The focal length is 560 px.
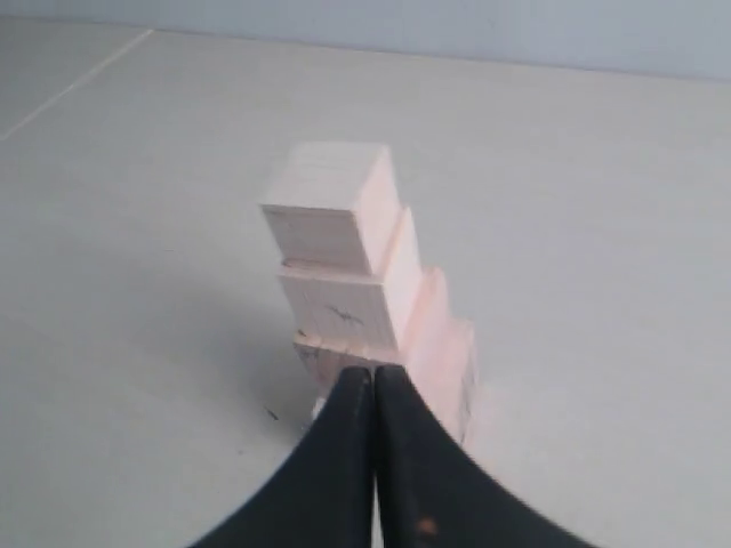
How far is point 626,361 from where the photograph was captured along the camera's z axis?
1.249 ft

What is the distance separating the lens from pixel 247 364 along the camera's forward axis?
44.7 cm

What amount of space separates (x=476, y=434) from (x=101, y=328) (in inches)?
13.52

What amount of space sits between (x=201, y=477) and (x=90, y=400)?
0.431ft

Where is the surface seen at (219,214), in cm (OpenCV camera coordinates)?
(-14.8, -3.9, 58.1)

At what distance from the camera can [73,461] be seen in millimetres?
423

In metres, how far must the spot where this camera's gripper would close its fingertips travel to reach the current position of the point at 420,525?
0.056

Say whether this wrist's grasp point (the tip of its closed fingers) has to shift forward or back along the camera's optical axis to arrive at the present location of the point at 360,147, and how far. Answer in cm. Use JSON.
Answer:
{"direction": "forward", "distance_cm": 10.3}

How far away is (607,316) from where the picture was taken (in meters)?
0.406

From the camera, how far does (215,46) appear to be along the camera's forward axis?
0.849 meters

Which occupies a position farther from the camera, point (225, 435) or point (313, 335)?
point (225, 435)

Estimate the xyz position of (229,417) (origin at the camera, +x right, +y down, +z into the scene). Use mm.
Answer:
(-100, 123, 419)

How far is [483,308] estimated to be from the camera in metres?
0.434

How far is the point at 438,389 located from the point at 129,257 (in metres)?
0.384

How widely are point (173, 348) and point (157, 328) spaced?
31 mm

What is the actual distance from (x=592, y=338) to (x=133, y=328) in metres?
0.379

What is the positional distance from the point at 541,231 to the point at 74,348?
41.7 centimetres

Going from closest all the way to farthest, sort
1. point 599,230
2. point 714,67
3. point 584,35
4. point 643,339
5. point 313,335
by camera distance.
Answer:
point 313,335 → point 643,339 → point 599,230 → point 714,67 → point 584,35

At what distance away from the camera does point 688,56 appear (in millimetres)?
547

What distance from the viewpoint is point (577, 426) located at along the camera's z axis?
0.359 m

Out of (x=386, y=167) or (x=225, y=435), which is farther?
(x=225, y=435)

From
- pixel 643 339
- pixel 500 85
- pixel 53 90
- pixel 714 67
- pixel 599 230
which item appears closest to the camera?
pixel 643 339

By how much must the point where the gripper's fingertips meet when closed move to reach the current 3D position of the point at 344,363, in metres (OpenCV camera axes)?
(-0.011, 0.021, 0.154)

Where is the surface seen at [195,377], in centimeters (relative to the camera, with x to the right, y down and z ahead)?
(-13.4, 10.0, 45.0)

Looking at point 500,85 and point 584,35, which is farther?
point 500,85

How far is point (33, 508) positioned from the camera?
1.326 ft

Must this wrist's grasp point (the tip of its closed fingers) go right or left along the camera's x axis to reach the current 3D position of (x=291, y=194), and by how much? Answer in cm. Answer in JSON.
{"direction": "left", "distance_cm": 2.9}
